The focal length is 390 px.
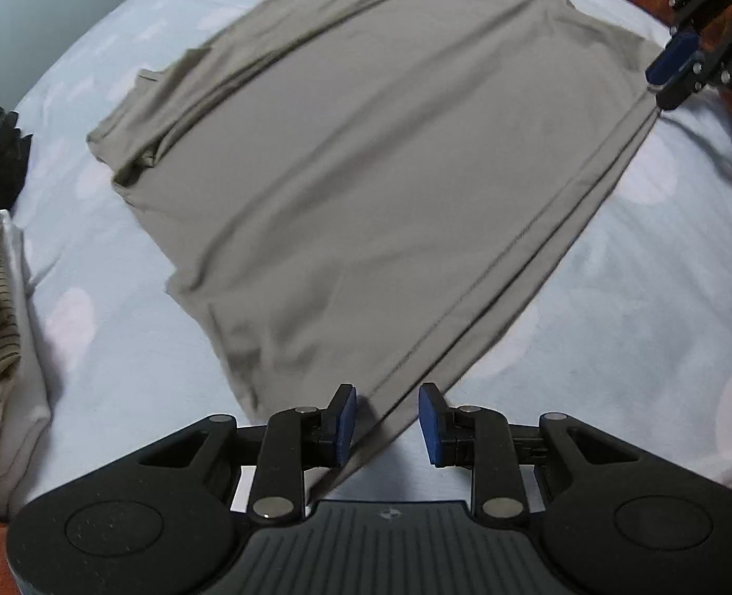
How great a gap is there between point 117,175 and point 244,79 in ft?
0.455

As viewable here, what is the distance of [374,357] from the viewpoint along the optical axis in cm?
18.2

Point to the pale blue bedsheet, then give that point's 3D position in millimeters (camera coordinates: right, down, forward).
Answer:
(623, 317), at (128, 10, 163)

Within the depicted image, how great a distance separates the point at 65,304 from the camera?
259 mm

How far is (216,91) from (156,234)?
0.145 metres

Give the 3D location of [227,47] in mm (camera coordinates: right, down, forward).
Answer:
(-150, -261, 330)

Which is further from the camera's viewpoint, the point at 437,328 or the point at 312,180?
the point at 312,180

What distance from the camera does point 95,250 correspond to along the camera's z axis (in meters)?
0.270

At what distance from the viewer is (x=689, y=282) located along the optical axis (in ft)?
0.520

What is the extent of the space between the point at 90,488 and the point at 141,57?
0.603 metres

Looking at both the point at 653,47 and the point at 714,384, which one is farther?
the point at 653,47

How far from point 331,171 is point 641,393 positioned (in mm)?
210

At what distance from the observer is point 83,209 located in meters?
0.300

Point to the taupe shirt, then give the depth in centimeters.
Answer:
(367, 171), 22.1 centimeters

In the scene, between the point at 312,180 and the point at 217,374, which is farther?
the point at 312,180

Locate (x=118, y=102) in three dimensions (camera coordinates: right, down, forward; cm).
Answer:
(-31.8, -24.5, 37.5)

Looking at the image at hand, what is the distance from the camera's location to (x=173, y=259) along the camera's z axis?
236 millimetres

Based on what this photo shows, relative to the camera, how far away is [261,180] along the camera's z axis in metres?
0.238

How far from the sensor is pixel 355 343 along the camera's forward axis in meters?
0.187
